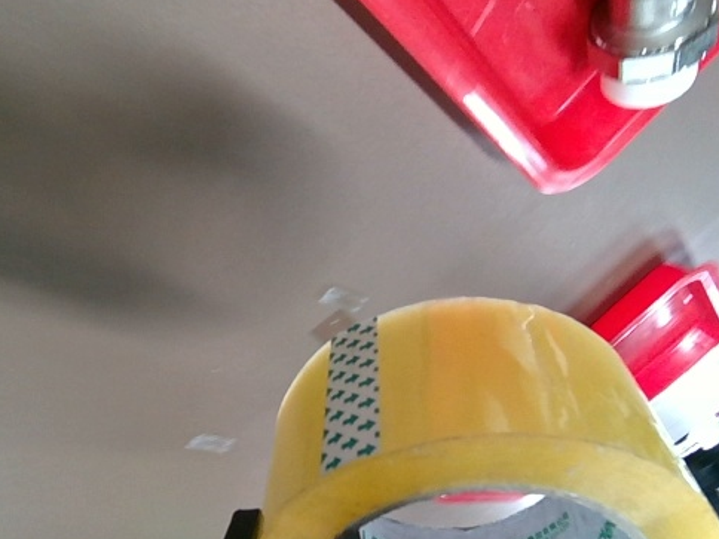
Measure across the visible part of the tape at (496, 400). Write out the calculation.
Actual size ≈ 9.0 cm
Opposite edges: (270, 481), (691, 484)
Apparent size = √((691 - 270)² + (484 - 481)²) = 421 px
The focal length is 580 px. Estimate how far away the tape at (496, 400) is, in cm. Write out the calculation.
Depth = focal length × actual size / apparent size = 580 × 9.0 / 421 = 12.4 cm
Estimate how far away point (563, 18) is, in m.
0.257
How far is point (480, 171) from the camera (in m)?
0.307
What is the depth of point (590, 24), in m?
0.258
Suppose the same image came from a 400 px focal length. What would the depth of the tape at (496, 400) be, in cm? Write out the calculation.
Depth = focal length × actual size / apparent size = 400 × 9.0 / 421 = 8.6 cm
